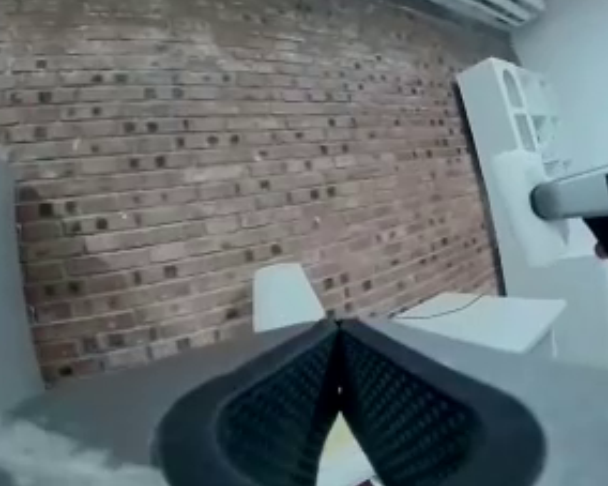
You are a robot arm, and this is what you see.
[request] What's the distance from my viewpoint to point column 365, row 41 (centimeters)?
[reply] 135.6 cm
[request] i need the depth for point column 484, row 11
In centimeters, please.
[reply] 176.5 cm
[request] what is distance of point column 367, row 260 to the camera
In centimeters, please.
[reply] 134.5 cm
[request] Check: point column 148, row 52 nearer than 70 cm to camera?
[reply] No
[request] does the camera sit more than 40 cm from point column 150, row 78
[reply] Yes
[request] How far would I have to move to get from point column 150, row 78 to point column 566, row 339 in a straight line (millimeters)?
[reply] 2166 mm
